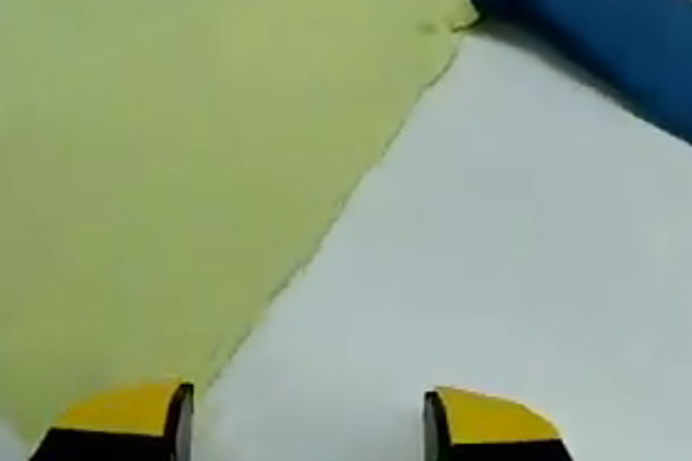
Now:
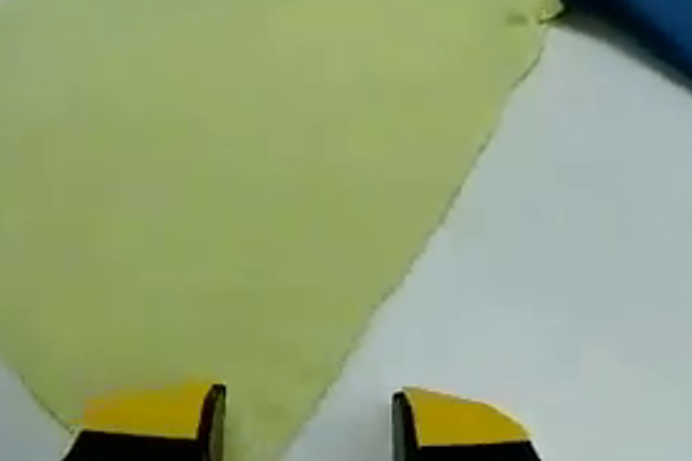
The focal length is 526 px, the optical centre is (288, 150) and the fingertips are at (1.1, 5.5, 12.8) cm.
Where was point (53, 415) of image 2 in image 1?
[1, 415]
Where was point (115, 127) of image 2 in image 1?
[59, 136]
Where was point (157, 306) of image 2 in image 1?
[92, 308]
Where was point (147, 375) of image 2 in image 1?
[82, 375]
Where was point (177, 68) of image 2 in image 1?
[116, 80]
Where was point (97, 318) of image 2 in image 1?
[39, 321]
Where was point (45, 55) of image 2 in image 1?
[2, 66]
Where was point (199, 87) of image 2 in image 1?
[134, 99]
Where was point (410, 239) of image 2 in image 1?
[302, 239]
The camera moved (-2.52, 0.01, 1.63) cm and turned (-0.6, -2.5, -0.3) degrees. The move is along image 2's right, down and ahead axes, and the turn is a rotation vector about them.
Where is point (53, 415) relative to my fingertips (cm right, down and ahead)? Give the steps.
Match in image 1: (1, 415)
Lens distortion: too large to triangulate
Depth by eye ≈ 13.9 cm
Right of the camera ≈ -7.4 cm
Down from the camera ≈ 8.4 cm
Offset = (right, down, depth) - fingertips = (-7.4, 8.4, 13.9) - (1.1, 5.5, 12.8) = (-8.5, 2.9, 1.1) cm
Between the fingers? no
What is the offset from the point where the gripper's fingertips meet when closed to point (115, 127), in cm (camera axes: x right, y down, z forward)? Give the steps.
Match in image 1: (59, 136)
Lens distortion: too large to triangulate
Depth by eye ≈ 22.3 cm
Right of the camera ≈ -7.7 cm
Down from the camera ≈ -1.0 cm
Offset = (right, down, depth) - fingertips = (-7.7, -1.0, 22.3) - (1.1, 5.5, 12.8) = (-8.8, -6.5, 9.5) cm
Between the fingers? no
